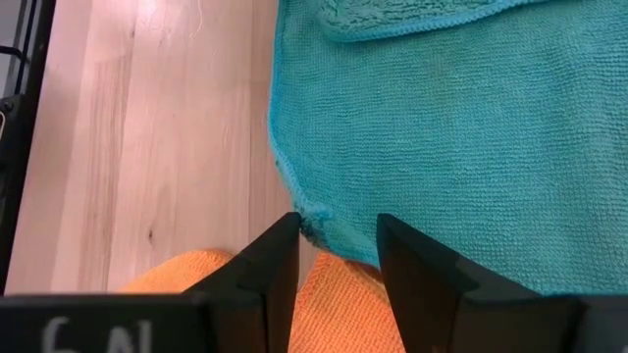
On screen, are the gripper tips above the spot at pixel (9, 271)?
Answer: Yes
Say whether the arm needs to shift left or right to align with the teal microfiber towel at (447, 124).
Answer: Right
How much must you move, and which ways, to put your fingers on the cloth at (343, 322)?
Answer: Right: 3 millimeters, down: 49 millimeters, forward: 9 millimeters
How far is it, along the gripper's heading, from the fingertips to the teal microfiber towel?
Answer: Around 48 millimeters
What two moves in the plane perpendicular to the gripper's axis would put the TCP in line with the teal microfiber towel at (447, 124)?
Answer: Right: 50 millimeters, up: 28 millimeters
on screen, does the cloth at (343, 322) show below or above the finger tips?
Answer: Below
